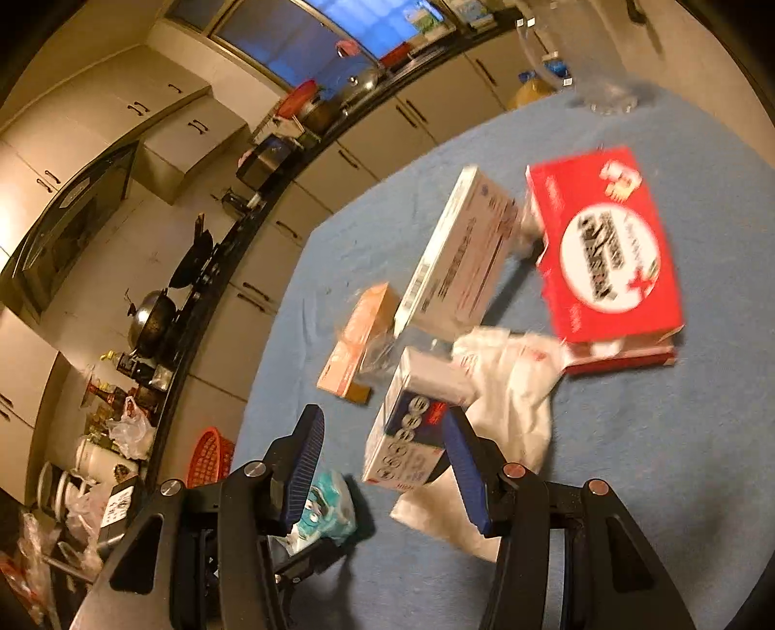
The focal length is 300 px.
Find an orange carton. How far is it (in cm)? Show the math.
Pixel: (372, 316)
Edge pixels: (339, 397), (385, 283)
Apparent size = sqrt((385 - 339)^2 + (397 - 283)^2) = 123 px
Actual size: about 10.7 cm
Depth = focal length * actual size / apparent size = 300 * 10.7 / 123 = 26.1 cm
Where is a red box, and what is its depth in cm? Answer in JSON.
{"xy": [604, 263], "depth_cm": 12.0}
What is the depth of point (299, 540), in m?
0.181
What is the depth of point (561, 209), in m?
0.132
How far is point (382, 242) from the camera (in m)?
0.368
